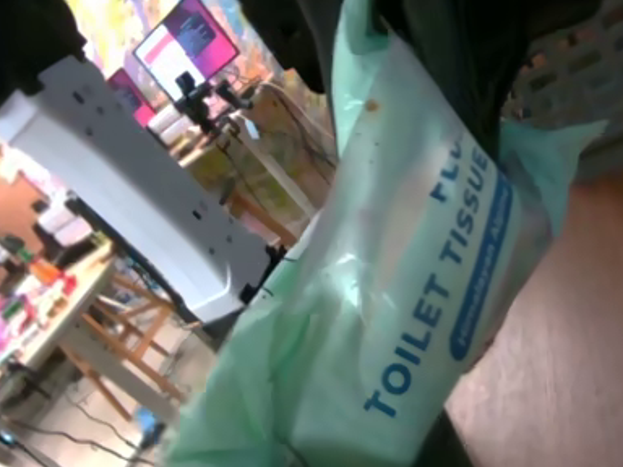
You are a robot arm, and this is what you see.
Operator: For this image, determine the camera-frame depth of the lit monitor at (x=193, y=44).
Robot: 7.9 feet.
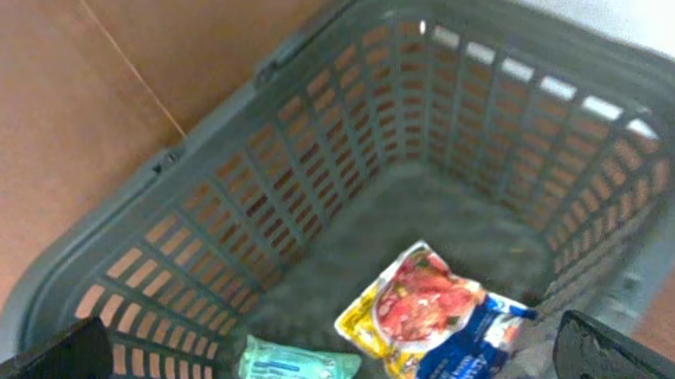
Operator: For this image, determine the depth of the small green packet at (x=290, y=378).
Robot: 1.4 feet.
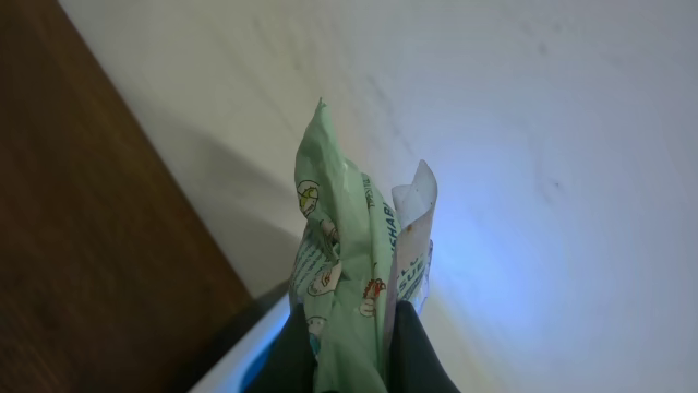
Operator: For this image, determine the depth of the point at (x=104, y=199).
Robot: 0.6 feet.
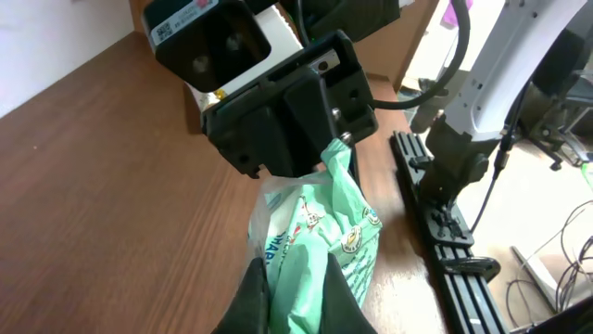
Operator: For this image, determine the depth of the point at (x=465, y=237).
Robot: 1.5 feet.
